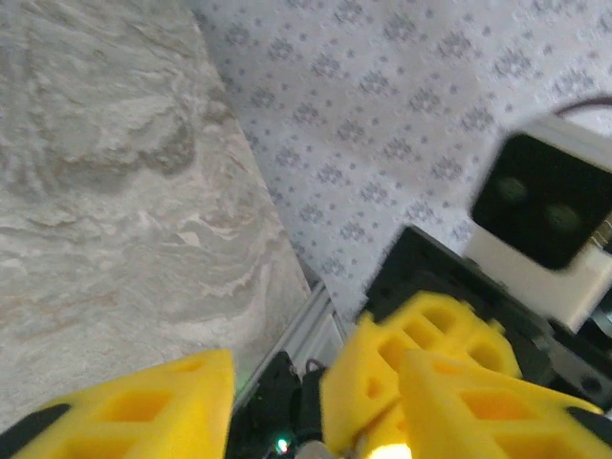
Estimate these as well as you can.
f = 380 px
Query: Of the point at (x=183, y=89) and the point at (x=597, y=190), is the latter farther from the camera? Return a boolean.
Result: false
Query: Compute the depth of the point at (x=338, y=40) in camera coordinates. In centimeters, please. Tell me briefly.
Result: Somewhere near 59.2 cm.
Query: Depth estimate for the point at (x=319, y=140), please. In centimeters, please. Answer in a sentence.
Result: It's 65.3 cm away.
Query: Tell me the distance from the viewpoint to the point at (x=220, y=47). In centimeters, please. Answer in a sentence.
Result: It's roughly 66.1 cm from the lens.
